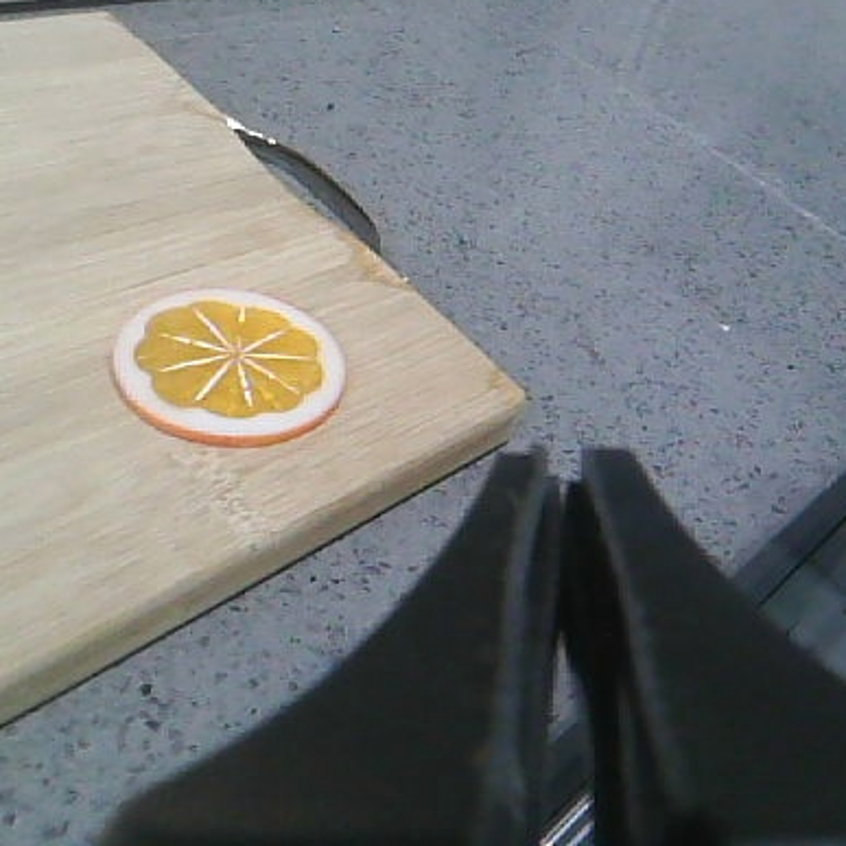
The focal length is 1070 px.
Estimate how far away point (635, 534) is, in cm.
9.9
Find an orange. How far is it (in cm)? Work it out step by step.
Pixel: (221, 366)
Edges: (114, 367), (344, 367)
Span in the image = 344 - 114 = 230 px
Real span: about 5.7 cm
Depth = focal length * real span / span in the image = 1070 * 5.7 / 230 = 26.5 cm
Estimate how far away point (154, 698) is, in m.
0.227
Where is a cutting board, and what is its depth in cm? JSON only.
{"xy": [51, 184], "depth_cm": 32.3}
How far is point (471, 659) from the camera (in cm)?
7.6
